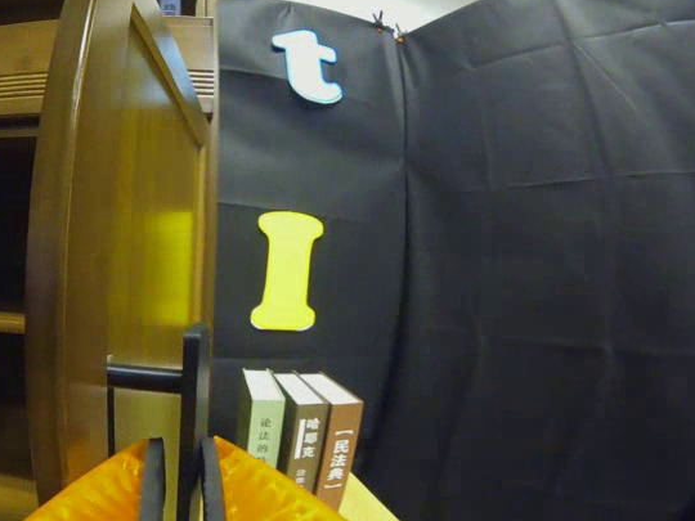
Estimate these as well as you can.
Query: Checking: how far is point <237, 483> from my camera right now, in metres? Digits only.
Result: 0.098
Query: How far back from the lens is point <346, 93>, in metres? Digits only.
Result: 1.109
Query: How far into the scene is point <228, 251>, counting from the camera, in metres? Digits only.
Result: 0.949
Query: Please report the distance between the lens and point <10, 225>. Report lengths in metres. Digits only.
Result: 0.505
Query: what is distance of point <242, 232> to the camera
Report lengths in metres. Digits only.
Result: 0.962
